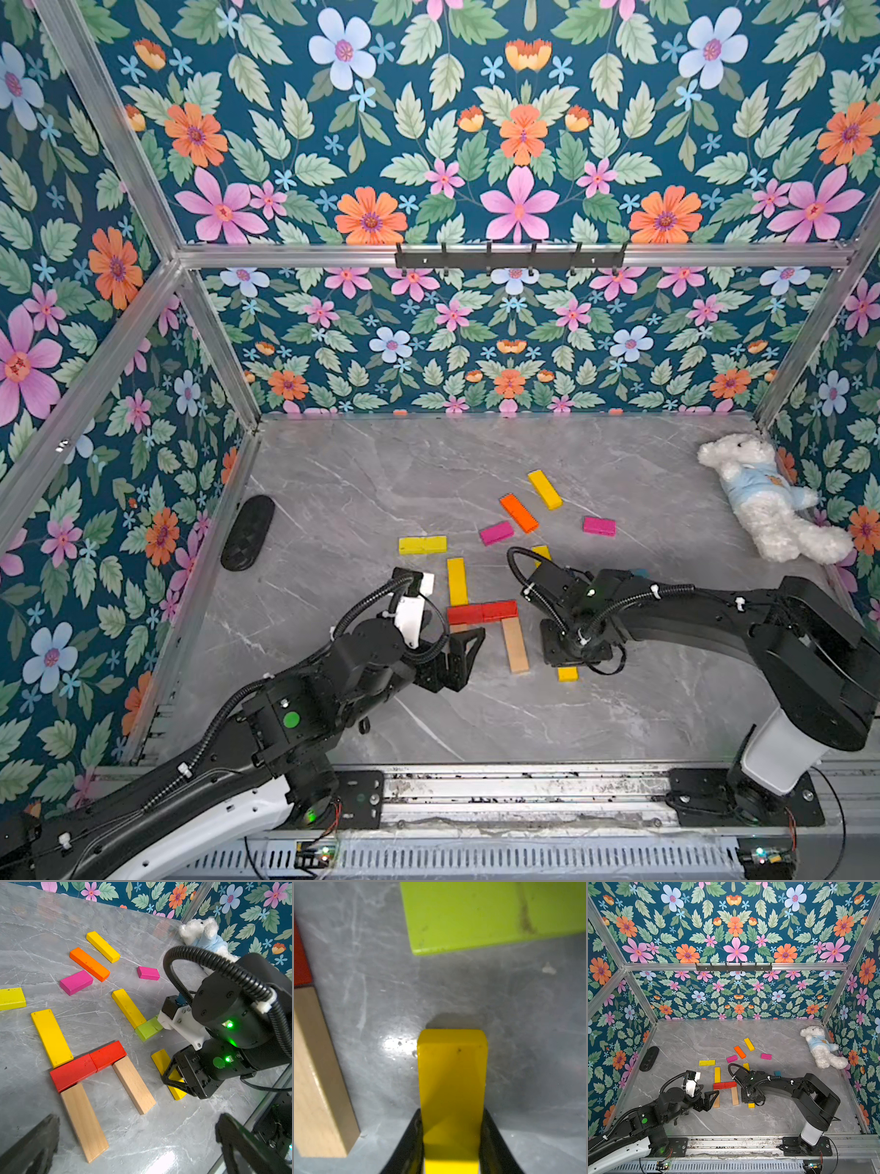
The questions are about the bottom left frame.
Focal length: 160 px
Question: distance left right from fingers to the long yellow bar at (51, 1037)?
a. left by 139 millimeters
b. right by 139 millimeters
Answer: a.

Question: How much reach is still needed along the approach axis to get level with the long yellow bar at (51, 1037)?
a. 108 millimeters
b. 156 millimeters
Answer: b.

